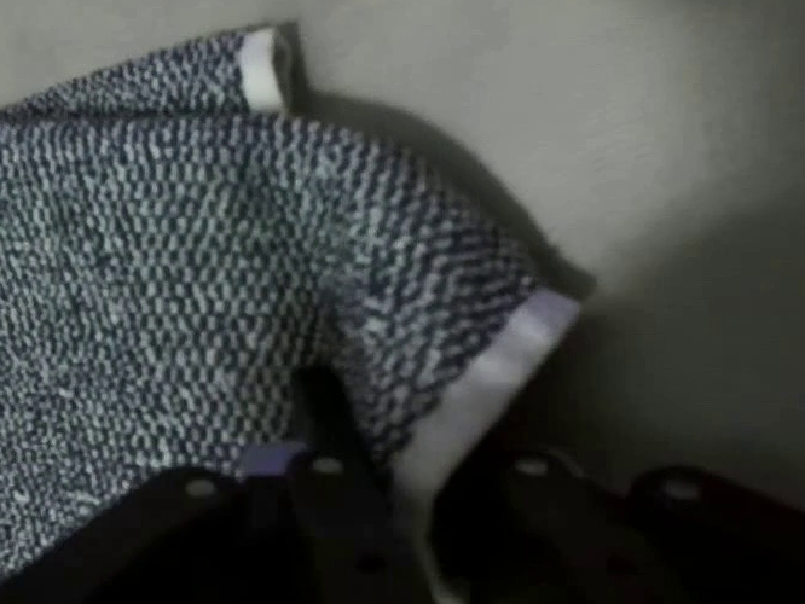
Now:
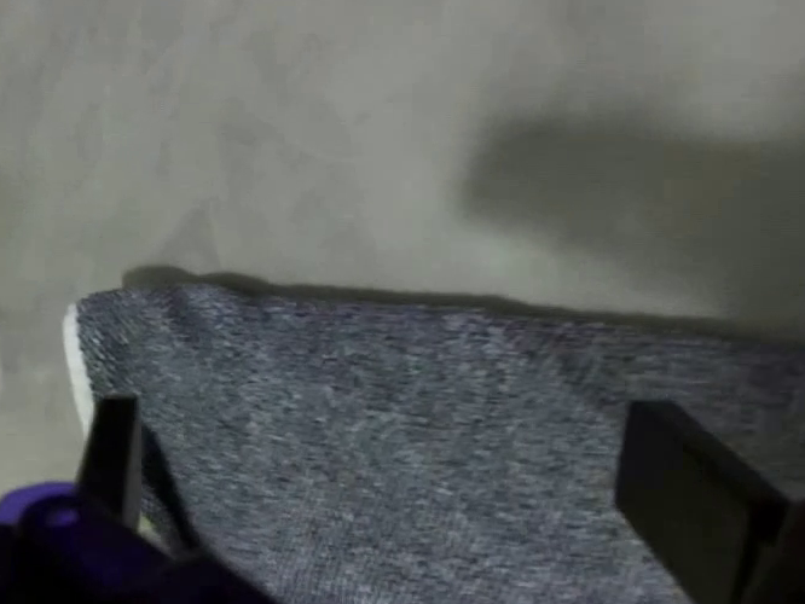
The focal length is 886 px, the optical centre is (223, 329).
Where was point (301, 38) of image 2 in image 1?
out of view
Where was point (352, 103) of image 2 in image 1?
out of view
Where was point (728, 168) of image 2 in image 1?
out of view
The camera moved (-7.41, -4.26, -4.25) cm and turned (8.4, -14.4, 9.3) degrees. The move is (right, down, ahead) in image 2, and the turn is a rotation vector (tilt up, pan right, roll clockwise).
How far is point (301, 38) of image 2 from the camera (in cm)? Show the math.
Match in image 1: out of view, so can't triangulate
Depth ≈ 36.3 cm
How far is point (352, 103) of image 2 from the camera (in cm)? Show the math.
Match in image 1: out of view, so can't triangulate
Depth ≈ 34.2 cm
